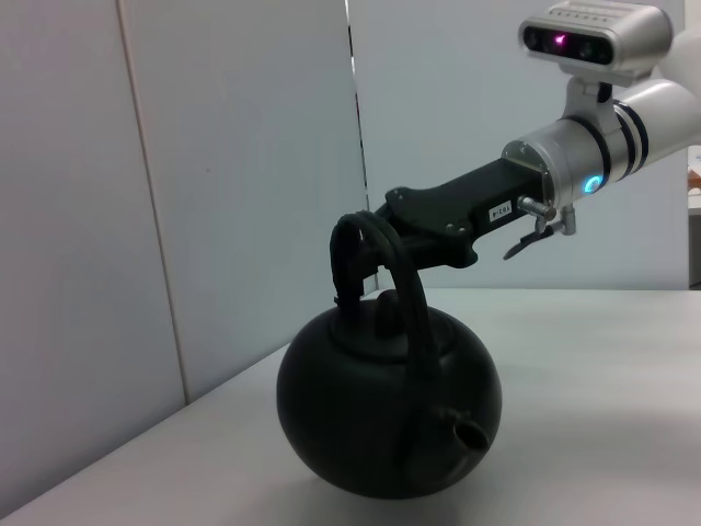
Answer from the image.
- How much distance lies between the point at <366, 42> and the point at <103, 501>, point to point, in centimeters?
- 63.8 centimeters
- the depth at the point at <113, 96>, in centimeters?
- 54.0 centimeters
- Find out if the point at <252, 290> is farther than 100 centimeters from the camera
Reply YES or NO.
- NO
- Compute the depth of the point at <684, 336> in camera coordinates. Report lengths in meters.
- 0.628 meters
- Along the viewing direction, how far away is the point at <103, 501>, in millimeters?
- 461 millimeters
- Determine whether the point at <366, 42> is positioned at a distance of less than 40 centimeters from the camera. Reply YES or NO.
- NO
